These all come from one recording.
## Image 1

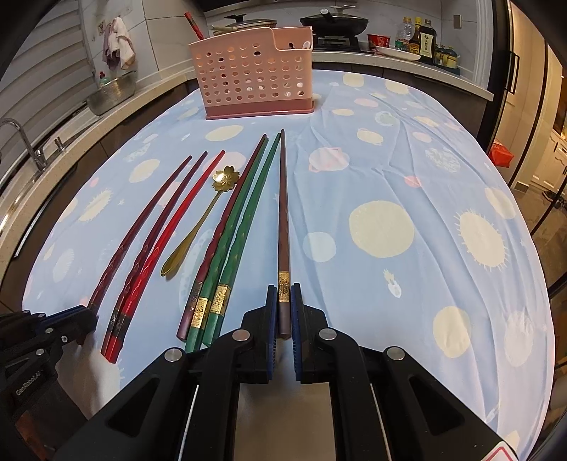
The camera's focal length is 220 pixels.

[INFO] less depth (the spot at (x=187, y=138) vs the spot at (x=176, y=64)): the spot at (x=187, y=138)
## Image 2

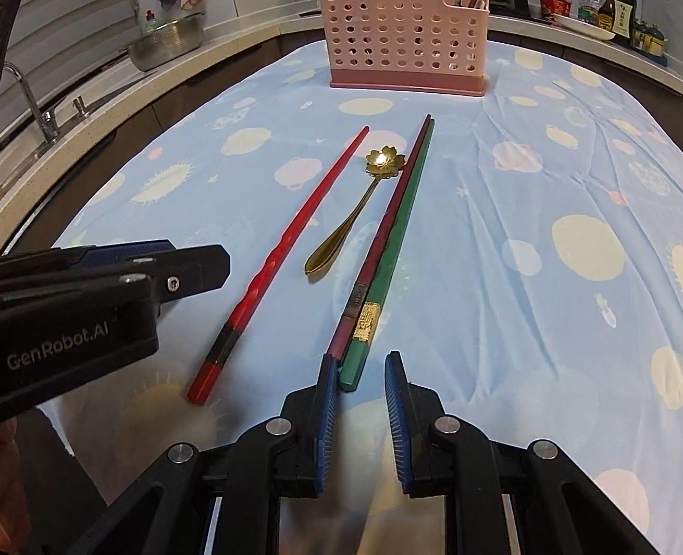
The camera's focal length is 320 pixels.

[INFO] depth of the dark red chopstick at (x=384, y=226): 0.175 meters
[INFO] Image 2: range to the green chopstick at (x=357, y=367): 0.124 meters
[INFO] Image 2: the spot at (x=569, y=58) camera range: 0.526 meters
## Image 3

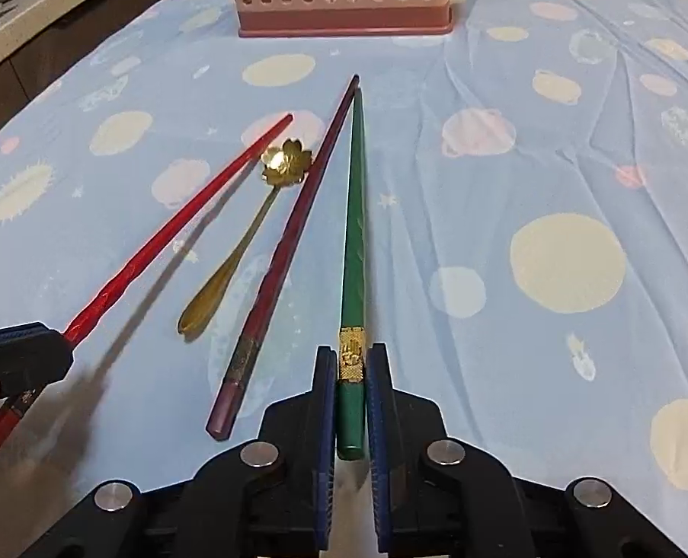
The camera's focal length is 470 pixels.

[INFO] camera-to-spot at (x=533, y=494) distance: 0.074 meters
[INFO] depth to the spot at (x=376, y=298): 0.184 meters
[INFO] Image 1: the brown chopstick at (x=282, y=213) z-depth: 0.167 meters
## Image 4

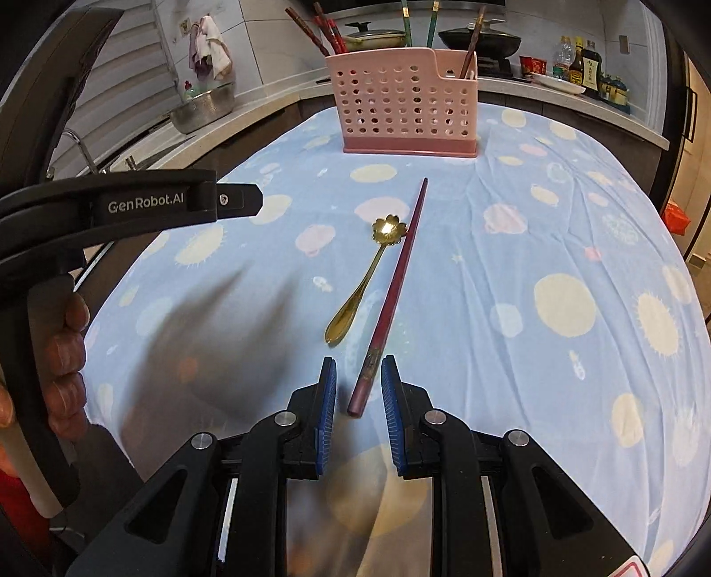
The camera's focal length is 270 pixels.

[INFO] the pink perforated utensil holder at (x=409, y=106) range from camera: 0.267 meters
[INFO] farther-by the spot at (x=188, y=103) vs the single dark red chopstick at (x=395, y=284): 0.391 meters
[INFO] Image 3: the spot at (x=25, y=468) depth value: 0.149 meters
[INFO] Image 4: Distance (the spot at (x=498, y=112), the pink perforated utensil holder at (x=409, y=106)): 0.278 meters
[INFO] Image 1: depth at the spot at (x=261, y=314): 0.088 meters
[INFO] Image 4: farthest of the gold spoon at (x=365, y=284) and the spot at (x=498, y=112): the spot at (x=498, y=112)
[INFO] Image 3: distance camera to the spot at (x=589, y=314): 0.167 meters
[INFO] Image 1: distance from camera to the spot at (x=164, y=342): 0.111 meters
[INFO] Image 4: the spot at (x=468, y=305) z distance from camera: 0.161 meters
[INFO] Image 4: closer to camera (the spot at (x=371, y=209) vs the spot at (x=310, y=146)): the spot at (x=371, y=209)
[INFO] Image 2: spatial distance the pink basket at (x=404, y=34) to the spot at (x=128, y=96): 0.475 meters
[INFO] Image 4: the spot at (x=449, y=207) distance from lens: 0.228 meters
